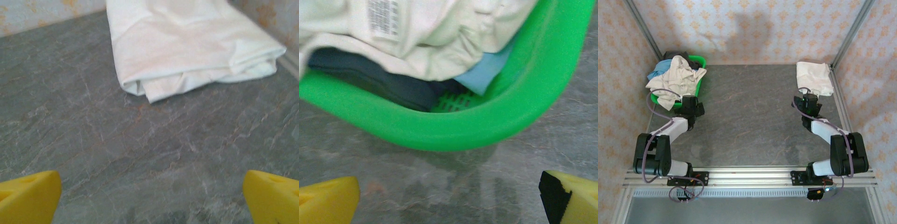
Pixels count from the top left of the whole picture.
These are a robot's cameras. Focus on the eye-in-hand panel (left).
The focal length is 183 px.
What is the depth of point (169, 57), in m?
0.24
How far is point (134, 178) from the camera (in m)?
0.19
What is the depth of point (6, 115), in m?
0.25
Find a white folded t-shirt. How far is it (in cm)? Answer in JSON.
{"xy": [186, 47], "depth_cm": 25.0}
